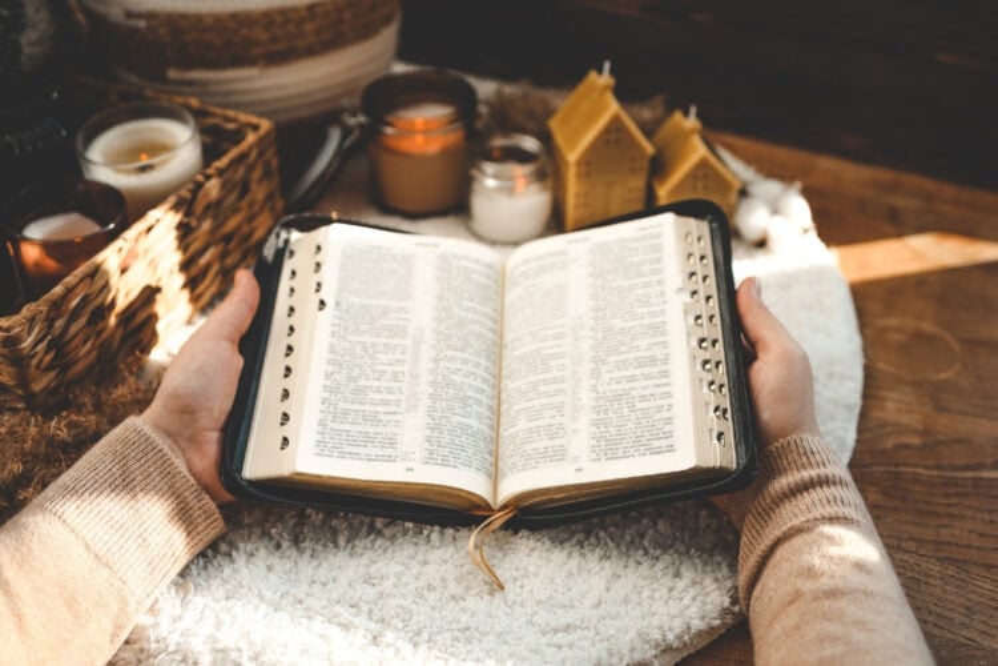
* **the yellow wooden house ornament near (598, 155) camera distance:** 935 millimeters
* **required jaw opening for the glass candle holder near (419, 139):** 69 millimeters
* **further back: the glass candle holder near (419, 139) or the open bible:** the glass candle holder
